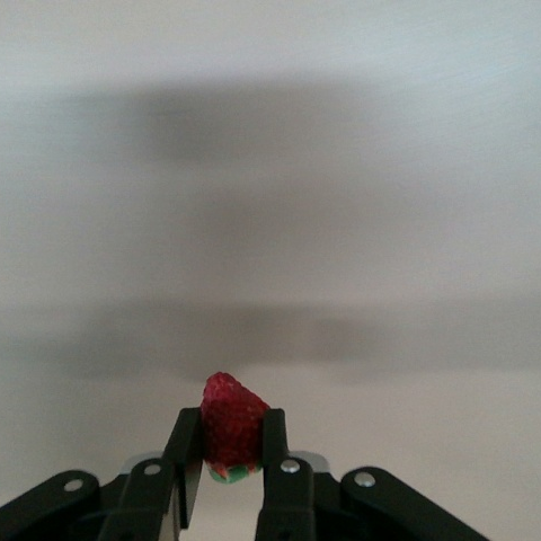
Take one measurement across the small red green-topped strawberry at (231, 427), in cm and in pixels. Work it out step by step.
Physical size ≈ 3.3 cm
Edge pixels: (224, 482), (238, 382)
Apparent size = sqrt((238 - 224)^2 + (482 - 382)^2) = 101 px
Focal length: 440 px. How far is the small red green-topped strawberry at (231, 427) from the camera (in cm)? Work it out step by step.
Depth = focal length * physical size / apparent size = 440 * 3.3 / 101 = 14.4 cm
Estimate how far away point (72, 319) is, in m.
0.23
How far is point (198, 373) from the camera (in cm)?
23.3
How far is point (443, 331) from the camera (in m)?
0.20
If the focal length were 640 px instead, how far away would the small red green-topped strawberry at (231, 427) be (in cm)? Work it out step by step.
Depth = focal length * physical size / apparent size = 640 * 3.3 / 101 = 20.9 cm
